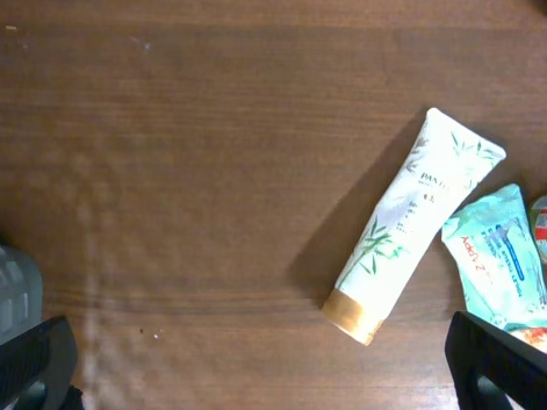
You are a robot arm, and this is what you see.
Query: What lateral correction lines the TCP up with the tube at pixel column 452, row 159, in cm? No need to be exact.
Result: right: 16 cm
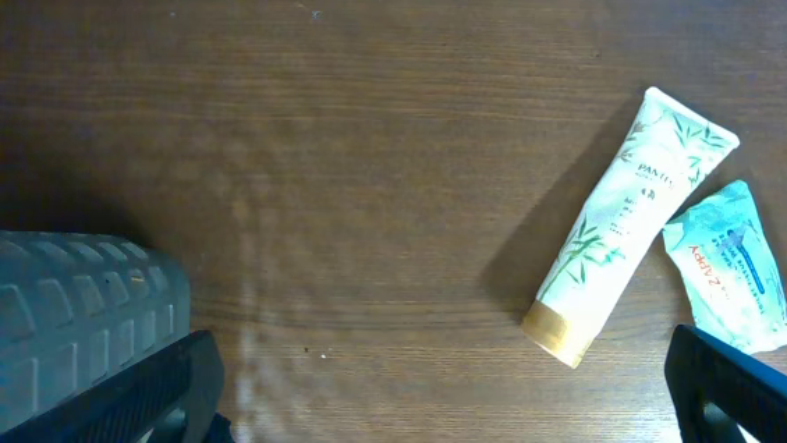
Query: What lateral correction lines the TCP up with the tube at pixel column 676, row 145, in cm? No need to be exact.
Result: right: 17 cm
